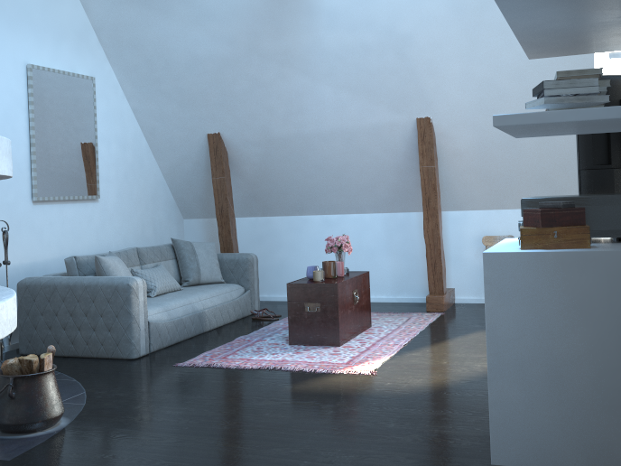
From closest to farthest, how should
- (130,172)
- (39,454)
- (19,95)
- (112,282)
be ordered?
(39,454) < (112,282) < (19,95) < (130,172)

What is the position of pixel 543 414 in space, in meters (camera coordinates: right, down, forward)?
(0.94, 0.73, 3.31)

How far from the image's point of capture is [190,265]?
7.76m

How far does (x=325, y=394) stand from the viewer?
15.8 feet

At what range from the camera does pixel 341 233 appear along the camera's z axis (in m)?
8.74

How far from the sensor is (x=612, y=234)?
3.56 meters

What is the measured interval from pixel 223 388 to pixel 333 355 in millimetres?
1142

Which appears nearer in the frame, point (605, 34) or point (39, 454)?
point (605, 34)

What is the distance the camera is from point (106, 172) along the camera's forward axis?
7.92m

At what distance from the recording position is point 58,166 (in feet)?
23.4

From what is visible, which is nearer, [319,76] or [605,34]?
[605,34]

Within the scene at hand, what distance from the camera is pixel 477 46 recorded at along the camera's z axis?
6913 mm

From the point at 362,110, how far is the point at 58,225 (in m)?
3.04

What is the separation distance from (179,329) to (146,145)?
2.74 m

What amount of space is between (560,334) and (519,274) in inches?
11.3

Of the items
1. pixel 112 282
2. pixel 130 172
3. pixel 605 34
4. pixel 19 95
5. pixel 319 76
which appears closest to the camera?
pixel 605 34

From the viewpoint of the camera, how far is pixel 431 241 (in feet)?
25.6

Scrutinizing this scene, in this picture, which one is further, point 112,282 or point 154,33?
point 154,33

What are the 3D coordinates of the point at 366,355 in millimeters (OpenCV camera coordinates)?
(406, 882, 5858)

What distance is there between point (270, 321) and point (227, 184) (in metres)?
1.65

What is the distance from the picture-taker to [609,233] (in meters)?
3.56

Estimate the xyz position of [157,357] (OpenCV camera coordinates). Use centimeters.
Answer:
(-116, 94, 609)

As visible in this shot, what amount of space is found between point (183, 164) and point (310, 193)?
145 cm
